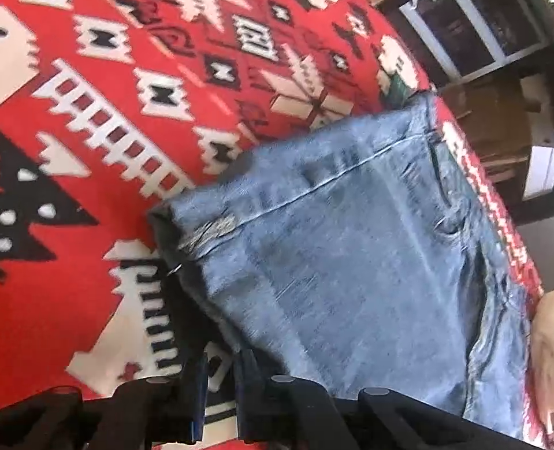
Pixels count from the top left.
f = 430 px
How far away does the spot at pixel (196, 88) sit from the point where this was shot (m)? Number only.
0.230
How far away does the spot at pixel (141, 203) sit from the point where this was shot (m)? Number only.
0.188
How far away does the spot at pixel (417, 144) sit from the point where this was shot (m)? Number only.
0.370
How far away does the spot at pixel (120, 149) sit from the point where this was shot (m)? Number only.
0.187
How far away does the spot at pixel (516, 252) sit from the point where this was shot (m)? Number only.
0.603
How far away does the spot at pixel (527, 184) sit from the point where this was shot (m)? Number only.
1.461
Find out if the spot at pixel (261, 427) is farther than 0.06 metres from the camera
Answer yes or no.
yes
